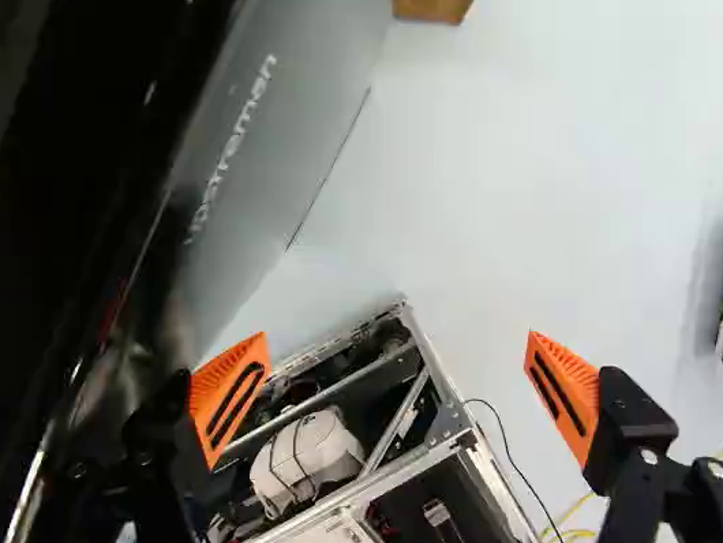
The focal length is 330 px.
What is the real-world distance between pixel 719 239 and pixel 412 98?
1096mm

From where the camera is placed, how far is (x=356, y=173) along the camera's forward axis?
2.701 ft

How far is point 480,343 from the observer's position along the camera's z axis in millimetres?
973

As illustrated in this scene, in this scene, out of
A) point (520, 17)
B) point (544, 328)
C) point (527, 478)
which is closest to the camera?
point (520, 17)

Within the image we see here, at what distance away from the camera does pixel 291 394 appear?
0.859 meters

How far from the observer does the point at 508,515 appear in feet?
1.418

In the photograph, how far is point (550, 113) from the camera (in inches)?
32.08

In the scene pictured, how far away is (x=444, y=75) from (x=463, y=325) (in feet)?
2.209

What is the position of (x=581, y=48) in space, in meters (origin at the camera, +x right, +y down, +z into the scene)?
(0.565, -0.575, 0.775)

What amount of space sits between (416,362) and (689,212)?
1023 millimetres

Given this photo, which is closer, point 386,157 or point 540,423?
point 386,157

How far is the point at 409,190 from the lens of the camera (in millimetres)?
842

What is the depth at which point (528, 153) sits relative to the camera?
0.840 m

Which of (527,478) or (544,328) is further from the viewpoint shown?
(527,478)

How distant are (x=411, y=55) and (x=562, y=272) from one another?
2.400 feet

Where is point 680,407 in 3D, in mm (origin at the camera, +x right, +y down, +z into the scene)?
(1195, 512, 1104)

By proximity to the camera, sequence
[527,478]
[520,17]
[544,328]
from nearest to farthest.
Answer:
[520,17] → [544,328] → [527,478]

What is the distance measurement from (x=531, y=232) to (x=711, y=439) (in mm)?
1256

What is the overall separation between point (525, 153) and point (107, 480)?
97.7 cm

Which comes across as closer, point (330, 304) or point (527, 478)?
point (330, 304)

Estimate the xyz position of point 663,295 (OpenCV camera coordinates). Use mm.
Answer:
(994, 79, 977)

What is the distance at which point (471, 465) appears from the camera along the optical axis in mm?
432

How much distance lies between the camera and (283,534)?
1.322ft
